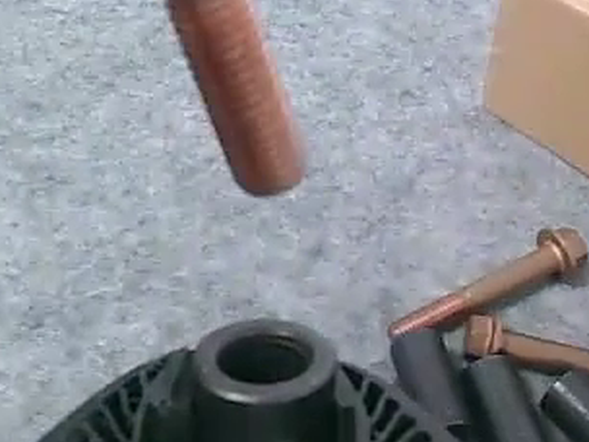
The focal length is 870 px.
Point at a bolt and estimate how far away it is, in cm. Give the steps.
Position in the image: (560, 252)
Edge pixels: (395, 320), (583, 241)
Size in the image = √((583 − 395)² + (320 − 241)²) = 204 px
Real size ≈ 7.0 cm
Depth = focal length × real size / size in the image = 870 × 7.0 / 204 = 29.9 cm
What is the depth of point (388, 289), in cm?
30.9
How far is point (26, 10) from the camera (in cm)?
40.4
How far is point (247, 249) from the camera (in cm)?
32.0
